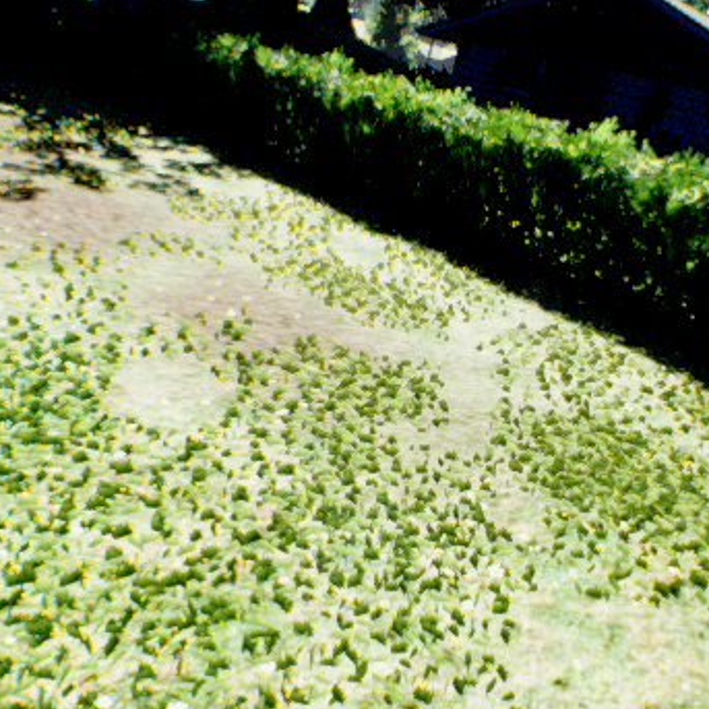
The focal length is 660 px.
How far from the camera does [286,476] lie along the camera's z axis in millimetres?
4866

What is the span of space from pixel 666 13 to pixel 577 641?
53.6 feet

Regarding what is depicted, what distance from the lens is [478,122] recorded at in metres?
11.8

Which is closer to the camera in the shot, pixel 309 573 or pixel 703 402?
pixel 309 573

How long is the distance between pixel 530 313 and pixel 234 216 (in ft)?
16.3

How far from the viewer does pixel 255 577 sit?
3916mm

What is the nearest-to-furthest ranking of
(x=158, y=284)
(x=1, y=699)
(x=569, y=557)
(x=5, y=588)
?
1. (x=1, y=699)
2. (x=5, y=588)
3. (x=569, y=557)
4. (x=158, y=284)

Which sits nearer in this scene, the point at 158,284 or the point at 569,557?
the point at 569,557

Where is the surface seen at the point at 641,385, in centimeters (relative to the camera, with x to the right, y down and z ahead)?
(343, 37, 740)

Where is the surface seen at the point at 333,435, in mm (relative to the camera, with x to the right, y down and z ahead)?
(-128, 666, 5408)

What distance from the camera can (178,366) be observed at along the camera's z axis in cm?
621

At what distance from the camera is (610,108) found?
1718cm

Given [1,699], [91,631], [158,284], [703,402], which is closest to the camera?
[1,699]

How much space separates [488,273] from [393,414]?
212 inches

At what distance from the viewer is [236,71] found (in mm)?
16710

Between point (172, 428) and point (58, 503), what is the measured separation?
95 centimetres

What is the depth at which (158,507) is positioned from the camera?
175 inches

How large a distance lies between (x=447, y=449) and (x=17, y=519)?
2.99 m

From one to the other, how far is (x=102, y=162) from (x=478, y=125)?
6.83 metres

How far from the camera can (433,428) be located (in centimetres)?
578

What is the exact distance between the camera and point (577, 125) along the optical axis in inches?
708

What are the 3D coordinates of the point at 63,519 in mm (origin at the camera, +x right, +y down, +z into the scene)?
(-1697, 1010, 4255)

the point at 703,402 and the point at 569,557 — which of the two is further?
the point at 703,402
